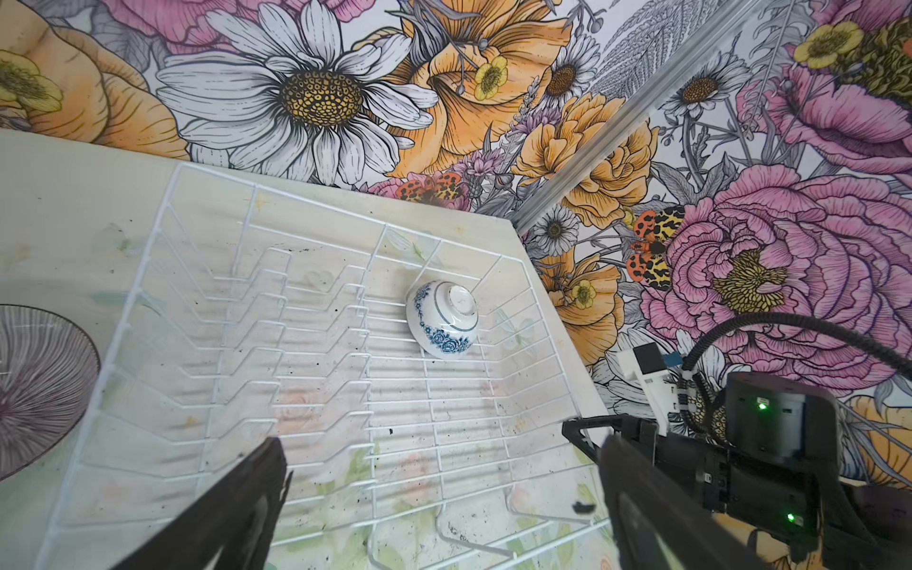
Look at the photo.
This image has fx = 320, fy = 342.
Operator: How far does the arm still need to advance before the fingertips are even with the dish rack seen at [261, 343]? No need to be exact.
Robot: 9 in.
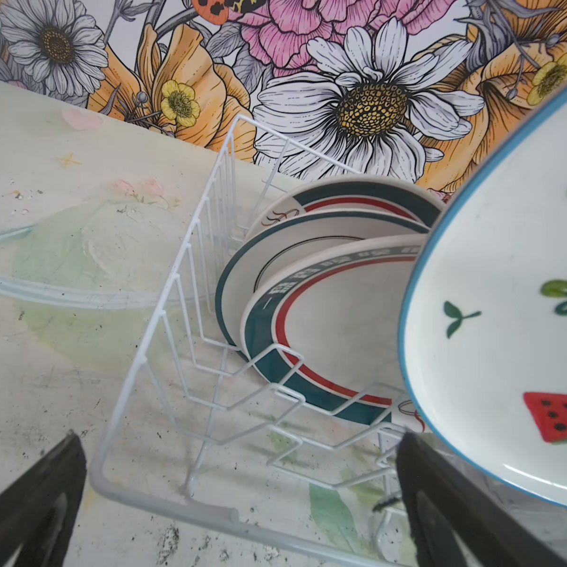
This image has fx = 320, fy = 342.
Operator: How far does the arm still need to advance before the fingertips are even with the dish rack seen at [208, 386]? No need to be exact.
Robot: 5 in.
